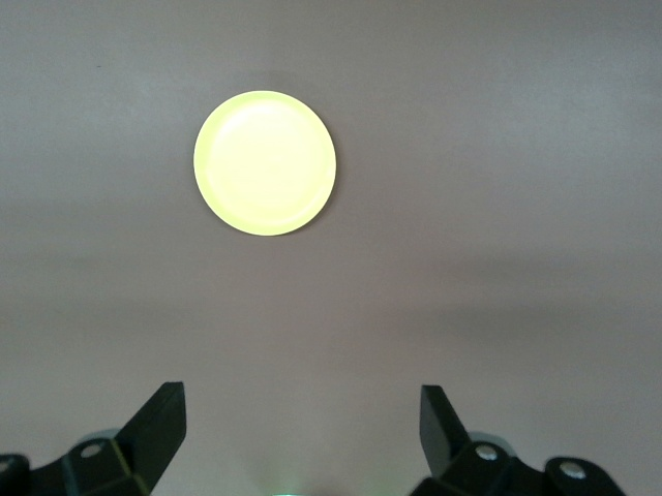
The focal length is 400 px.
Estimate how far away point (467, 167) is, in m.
0.53
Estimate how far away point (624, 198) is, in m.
0.54
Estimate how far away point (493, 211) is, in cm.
54.5
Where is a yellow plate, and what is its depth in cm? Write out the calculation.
Pixel: (265, 163)
Opposite edges: (265, 91), (265, 235)
Span in the image = 235 − 91 = 144 px
Actual span ≈ 18.6 cm
Distance from the camera = focal length × actual span ÷ span in the image = 400 × 18.6 ÷ 144 = 51.7 cm
